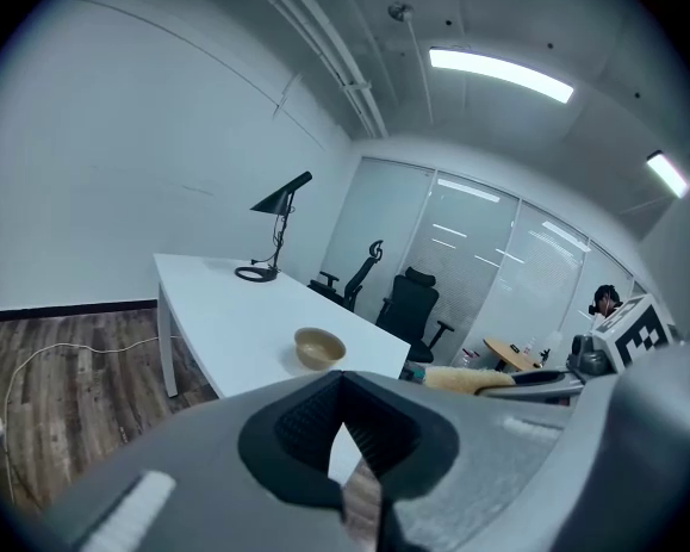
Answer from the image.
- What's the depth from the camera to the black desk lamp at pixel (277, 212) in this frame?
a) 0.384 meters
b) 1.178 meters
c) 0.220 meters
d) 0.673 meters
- d
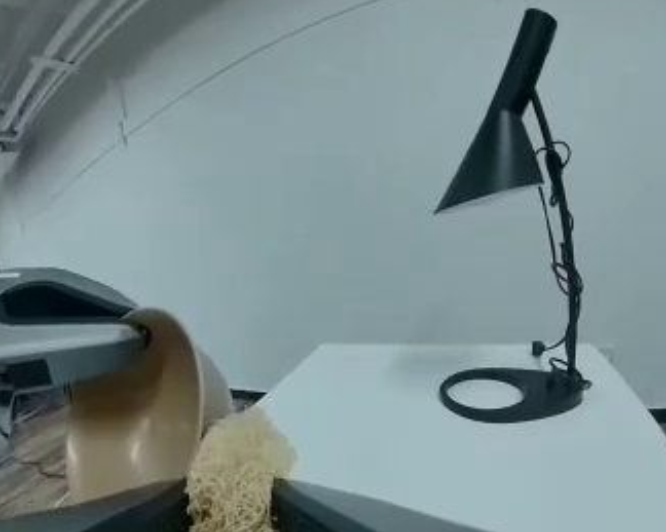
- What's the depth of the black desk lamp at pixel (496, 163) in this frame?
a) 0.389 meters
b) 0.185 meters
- a
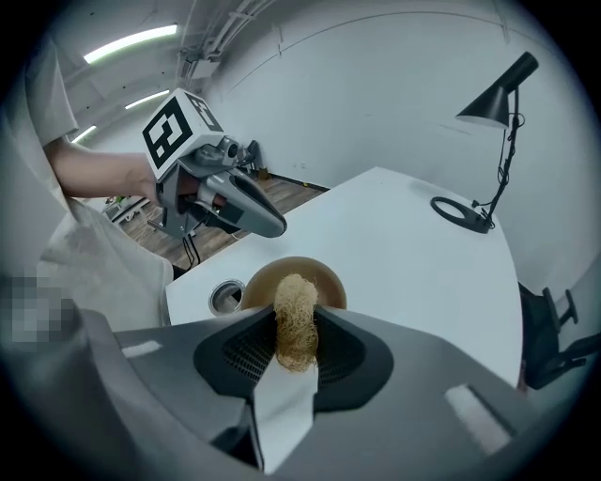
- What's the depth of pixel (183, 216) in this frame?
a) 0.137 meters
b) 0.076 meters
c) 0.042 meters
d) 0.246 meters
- a
